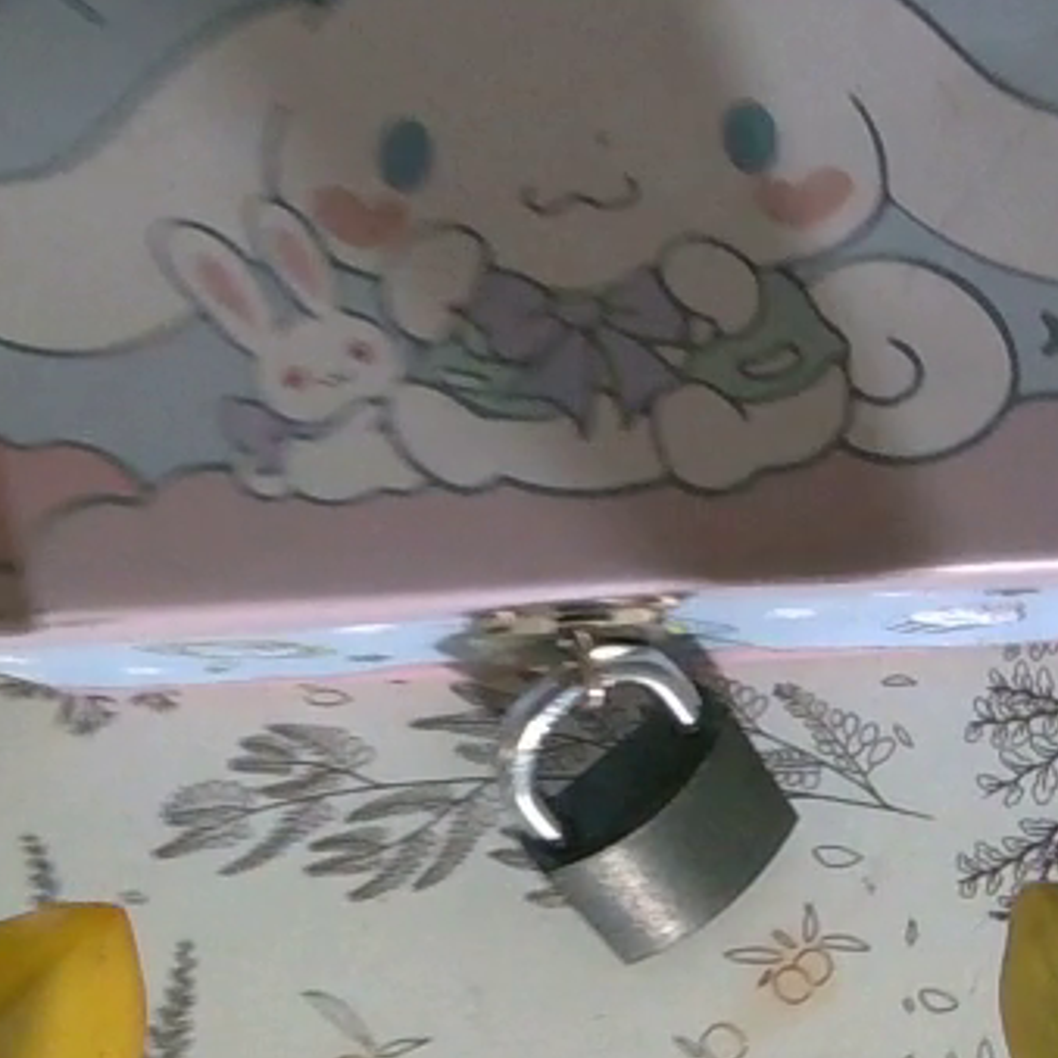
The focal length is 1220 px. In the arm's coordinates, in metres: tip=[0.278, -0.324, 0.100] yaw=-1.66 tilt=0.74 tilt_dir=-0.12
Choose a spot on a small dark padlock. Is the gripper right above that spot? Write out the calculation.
Small dark padlock: at (678, 819)
Spot straight below the gripper: (550, 914)
Gap right in the picture ≈ 0.015 m
Gap up in the picture ≈ 0.012 m
Picture right, in the arm's axes = (cos(yaw), sin(yaw)) = (cos(-1.66), sin(-1.66)) = (-0.089, -0.996)
Picture up, in the arm's axes = (-sin(yaw), cos(yaw)) = (0.996, -0.089)
Move = gap right × picture right + gap up × picture up = 0.015 × (-0.089, -0.996) + 0.012 × (0.996, -0.089) = (0.011, -0.016) m
Target = tip + move = (0.278, -0.324) + (0.011, -0.016) = (0.289, -0.340) m
Distance to move = √(0.011² + (-0.016)²) = 0.019 m
Lined up (within 0.02 m)? 0.019 < 0.02, so yes
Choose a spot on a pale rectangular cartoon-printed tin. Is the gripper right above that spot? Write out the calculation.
Pale rectangular cartoon-printed tin: at (326, 210)
Spot straight below the gripper: (550, 914)
Gap right in the picture ≈ -0.023 m
Gap up in the picture ≈ 0.069 m
Picture right, in the arm's axes = (cos(yaw), sin(yaw)) = (cos(-1.66), sin(-1.66)) = (-0.089, -0.996)
Picture up, in the arm's axes = (-sin(yaw), cos(yaw)) = (0.996, -0.089)
Move = gap right × picture right + gap up × picture up = -0.023 × (-0.089, -0.996) + 0.069 × (0.996, -0.089) = (0.071, 0.017) m
Target = tip + move = (0.278, -0.324) + (0.071, 0.017) = (0.349, -0.307) m
Distance to move = √(0.071² + 0.017²) = 0.073 m
Lined up (within 0.02 m)? 0.073 ≥ 0.02, so no
